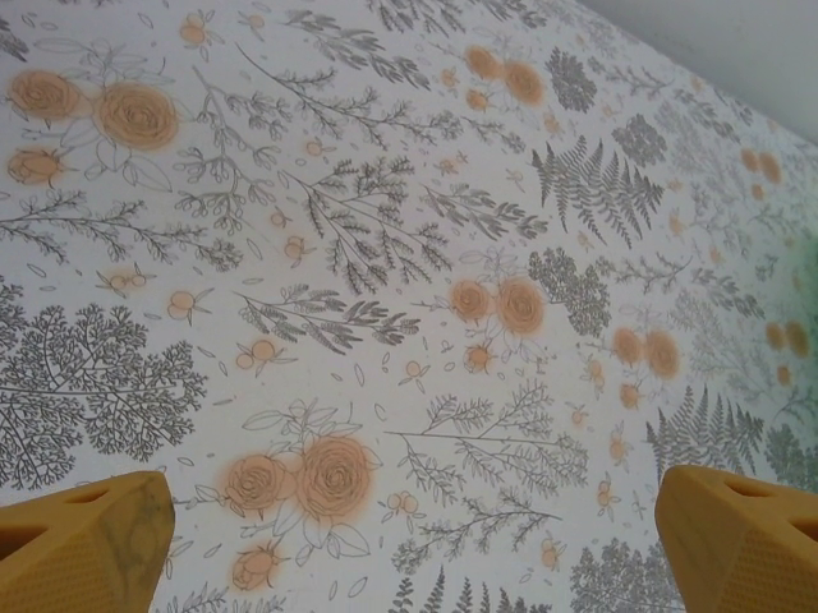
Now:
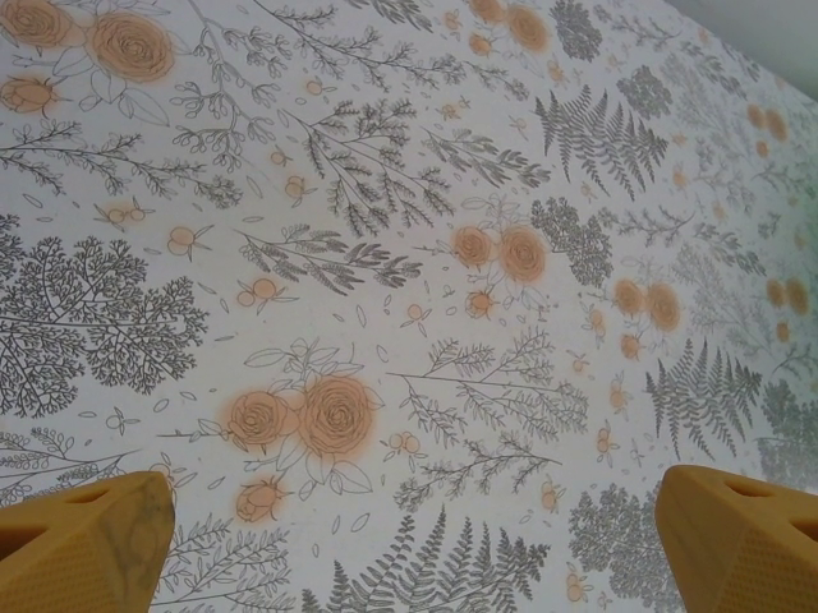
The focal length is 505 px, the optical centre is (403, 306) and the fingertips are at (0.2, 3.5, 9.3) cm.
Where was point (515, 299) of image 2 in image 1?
[513, 352]
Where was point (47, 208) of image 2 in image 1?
[51, 277]
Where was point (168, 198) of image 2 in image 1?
[169, 263]
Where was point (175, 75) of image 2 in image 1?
[179, 142]
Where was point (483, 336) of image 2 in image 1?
[482, 391]
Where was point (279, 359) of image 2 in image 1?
[277, 421]
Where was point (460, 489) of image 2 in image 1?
[459, 549]
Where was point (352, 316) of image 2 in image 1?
[350, 375]
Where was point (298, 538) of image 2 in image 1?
[294, 605]
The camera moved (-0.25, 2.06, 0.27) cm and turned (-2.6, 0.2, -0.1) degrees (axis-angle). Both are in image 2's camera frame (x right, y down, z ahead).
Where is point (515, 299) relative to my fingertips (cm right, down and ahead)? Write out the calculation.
Same point in image 1: (513, 352)
Lens distortion: small
With the camera's turn undone = (513, 352) rotated by (2.6, -0.2, 0.1) degrees = (511, 329)
Parallax in y = 329 − 299 = 30 px
Pixels from centre = 329 − 306 = 23 px
Depth = (focal length × move down − pixels from centre × move ahead) ÷ parallax = (505 × 2.06 − 23 × 0.27) ÷ 30 = (1040.3 − 6.21) ÷ 30 = 1034.09 ÷ 30 = 34.5 cm
Right of the camera = (x − centre x) × depth ÷ focal length = (515 − 403) × 34.5 ÷ 505 = 7.7 cm
Down from the camera = (y − centre y) × depth ÷ focal length = (299 − 306) × 34.5 ÷ 505 = -0.5 cm
From the fingertips = (right, down, depth) − fingertips = (7.7, -0.5, 34.5) − (0.2, 3.5, 9.3) = (7.5, -4.0, 25.2) cm
If I closed now, would that point be between the fingertips? no
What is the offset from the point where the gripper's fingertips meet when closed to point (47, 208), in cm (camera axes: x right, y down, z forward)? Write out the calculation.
Same point in image 1: (51, 277)
Lens distortion: small
With the camera's turn undone = (51, 277) rotated by (2.6, -0.2, 0.1) degrees = (47, 253)
Parallax in y = 253 − 208 = 45 px
Pixels from centre = 253 − 306 = -53 px
Depth = (focal length × move down − pixels from centre × move ahead) ÷ parallax = (505 × 2.06 − (-53) × 0.27) ÷ 45 = (1040.3 − (-14.31)) ÷ 45 = 1054.61 ÷ 45 = 23.4 cm
Right of the camera ≈ -16.7 cm
Down from the camera ≈ -4.6 cm
From the fingertips = (right, down, depth) − fingertips = (-16.7, -4.6, 23.4) − (0.2, 3.5, 9.3) = (-16.9, -8.1, 14.1) cm
If I closed now, would that point be between the fingertips? no
